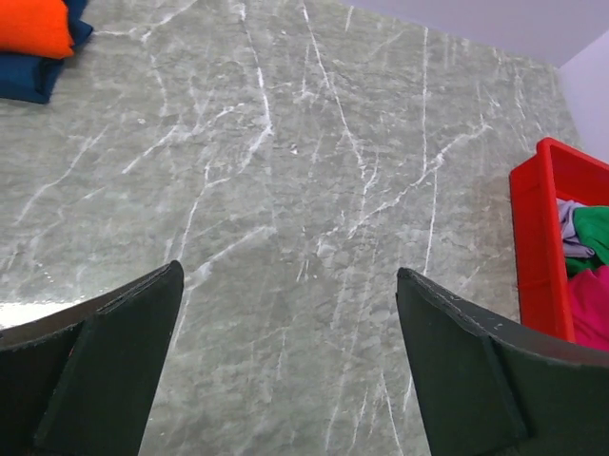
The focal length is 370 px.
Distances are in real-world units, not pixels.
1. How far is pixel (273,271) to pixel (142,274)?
131 millimeters
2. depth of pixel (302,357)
382 millimeters
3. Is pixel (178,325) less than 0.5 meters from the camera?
yes
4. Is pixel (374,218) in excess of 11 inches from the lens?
yes
